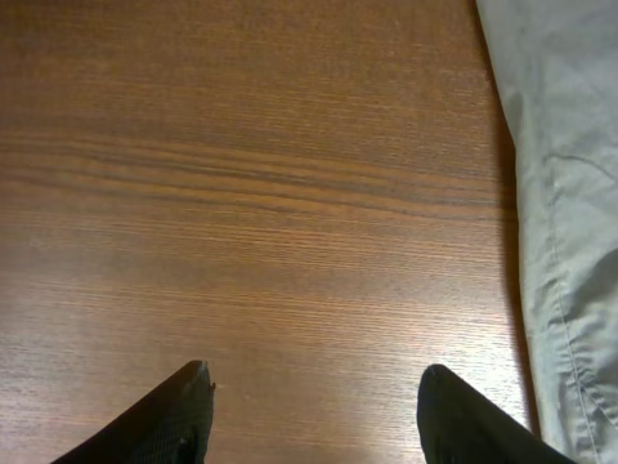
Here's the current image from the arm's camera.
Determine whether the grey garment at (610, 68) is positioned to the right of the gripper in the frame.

Yes.

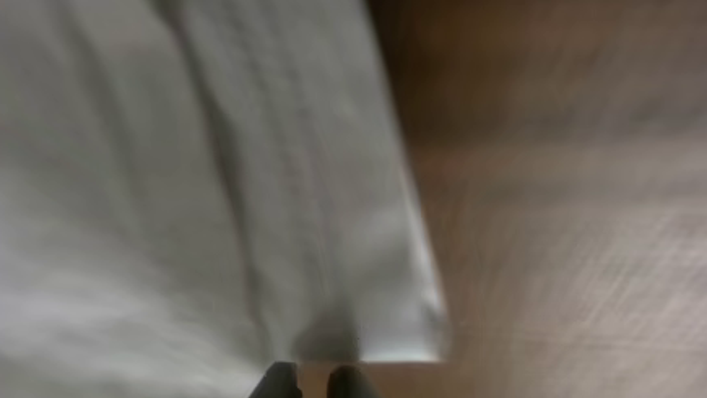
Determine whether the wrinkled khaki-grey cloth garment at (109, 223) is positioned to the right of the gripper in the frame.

No.

